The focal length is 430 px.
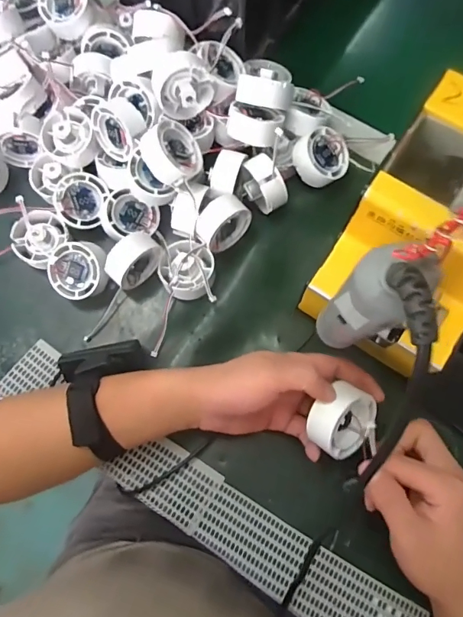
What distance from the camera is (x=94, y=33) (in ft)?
1.510

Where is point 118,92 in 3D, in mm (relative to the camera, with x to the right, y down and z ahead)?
(-112, -214, 424)

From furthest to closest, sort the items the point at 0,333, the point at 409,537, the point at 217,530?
the point at 0,333 > the point at 217,530 > the point at 409,537

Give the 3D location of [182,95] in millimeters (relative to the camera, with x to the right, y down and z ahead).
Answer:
(-45, -197, 397)

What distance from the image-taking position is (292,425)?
36.6cm

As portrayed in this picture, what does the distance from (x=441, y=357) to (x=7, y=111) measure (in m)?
0.464

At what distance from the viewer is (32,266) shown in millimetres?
429

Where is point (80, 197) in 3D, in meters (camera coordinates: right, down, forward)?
(-0.151, -0.111, 0.428)

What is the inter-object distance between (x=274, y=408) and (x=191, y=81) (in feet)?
1.008

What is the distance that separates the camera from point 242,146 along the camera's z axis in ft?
1.420

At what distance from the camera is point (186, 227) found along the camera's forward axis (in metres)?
0.415

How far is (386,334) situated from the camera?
1.142 ft

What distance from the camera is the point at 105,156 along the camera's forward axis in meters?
0.438

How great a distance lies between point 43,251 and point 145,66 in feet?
0.676

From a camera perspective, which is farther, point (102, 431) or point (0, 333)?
point (0, 333)

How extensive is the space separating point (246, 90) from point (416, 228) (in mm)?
227

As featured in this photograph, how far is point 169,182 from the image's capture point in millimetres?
386

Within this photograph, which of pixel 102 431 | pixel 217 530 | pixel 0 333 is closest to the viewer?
pixel 102 431

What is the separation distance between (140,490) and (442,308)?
0.979ft

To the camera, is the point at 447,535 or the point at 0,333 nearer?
the point at 447,535

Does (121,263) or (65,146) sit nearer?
(121,263)

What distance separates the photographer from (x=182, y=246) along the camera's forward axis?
0.425 meters
